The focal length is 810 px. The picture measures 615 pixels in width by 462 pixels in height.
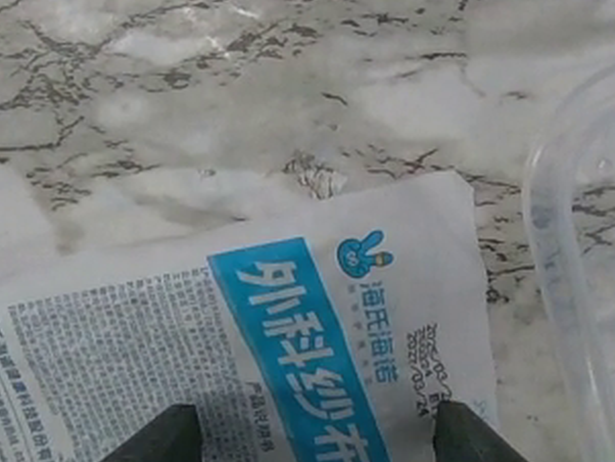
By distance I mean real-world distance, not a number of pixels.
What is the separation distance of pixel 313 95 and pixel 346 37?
0.01 m

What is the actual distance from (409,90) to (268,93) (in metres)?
0.03

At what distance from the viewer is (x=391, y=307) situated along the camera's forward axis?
14.5 centimetres

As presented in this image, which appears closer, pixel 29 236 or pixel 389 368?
pixel 389 368

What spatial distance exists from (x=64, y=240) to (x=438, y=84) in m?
0.08

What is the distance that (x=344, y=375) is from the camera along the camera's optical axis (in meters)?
0.15

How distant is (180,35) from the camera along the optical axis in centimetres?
15.5

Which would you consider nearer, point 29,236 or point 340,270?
point 340,270

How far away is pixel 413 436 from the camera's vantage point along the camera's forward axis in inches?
5.81

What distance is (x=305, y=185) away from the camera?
6.13 inches

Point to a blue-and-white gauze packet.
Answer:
(303, 334)

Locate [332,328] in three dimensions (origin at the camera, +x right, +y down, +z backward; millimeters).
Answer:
(5, 18, -146)

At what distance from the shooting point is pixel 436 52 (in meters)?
0.15

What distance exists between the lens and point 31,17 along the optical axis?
0.520 feet

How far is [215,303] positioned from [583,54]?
3.12 inches

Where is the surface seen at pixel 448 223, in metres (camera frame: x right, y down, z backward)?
(0.026, -0.001, -0.146)

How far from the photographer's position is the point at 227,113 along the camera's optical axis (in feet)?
0.51
